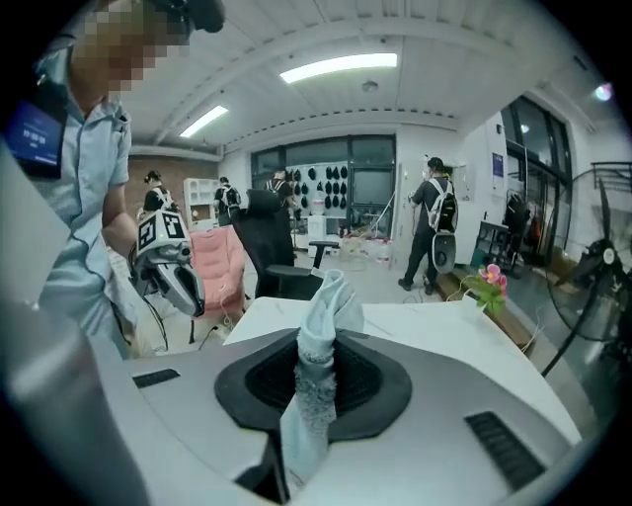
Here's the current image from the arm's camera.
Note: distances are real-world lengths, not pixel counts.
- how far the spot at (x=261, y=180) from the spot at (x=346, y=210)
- 7.9 ft
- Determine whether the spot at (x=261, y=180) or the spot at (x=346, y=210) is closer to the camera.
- the spot at (x=346, y=210)
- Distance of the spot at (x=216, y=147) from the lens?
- 10.2 ft
